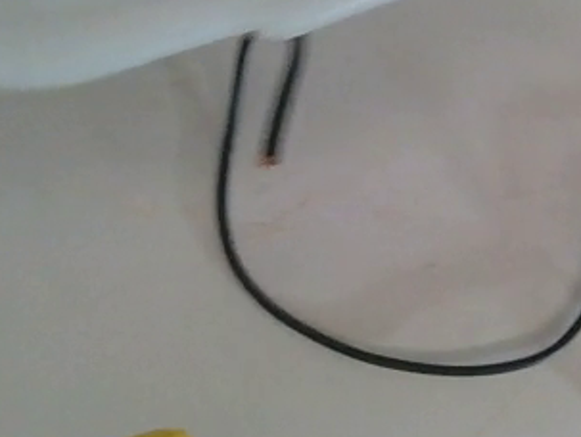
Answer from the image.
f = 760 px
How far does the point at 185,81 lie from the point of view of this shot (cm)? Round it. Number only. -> 22
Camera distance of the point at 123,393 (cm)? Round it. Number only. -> 22
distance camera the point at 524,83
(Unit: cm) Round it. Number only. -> 23
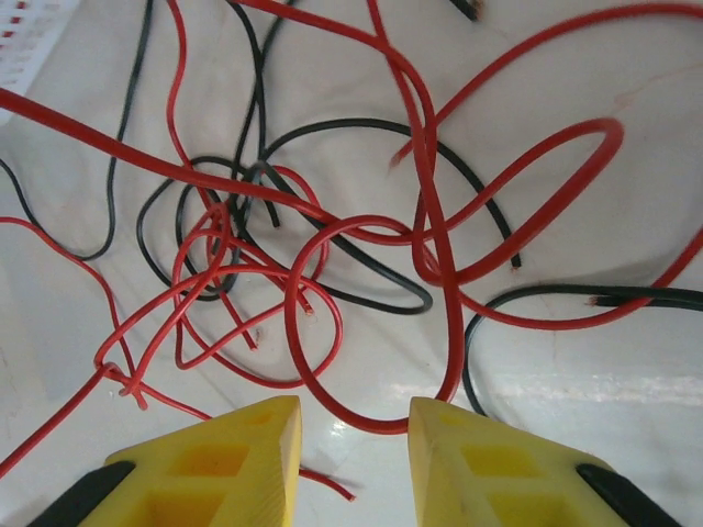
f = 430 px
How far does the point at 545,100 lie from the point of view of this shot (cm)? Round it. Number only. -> 14
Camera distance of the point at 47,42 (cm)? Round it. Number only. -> 24
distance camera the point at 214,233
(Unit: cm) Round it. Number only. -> 20
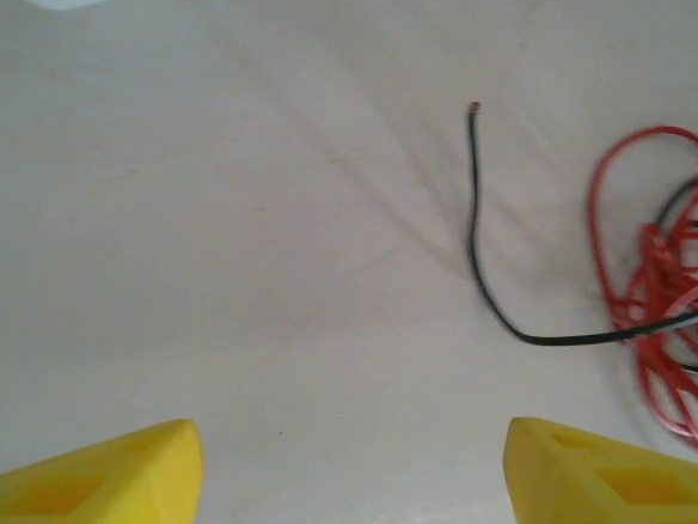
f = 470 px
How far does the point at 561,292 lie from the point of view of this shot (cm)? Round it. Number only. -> 21
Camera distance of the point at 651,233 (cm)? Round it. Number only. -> 21
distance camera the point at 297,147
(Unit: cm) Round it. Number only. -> 20
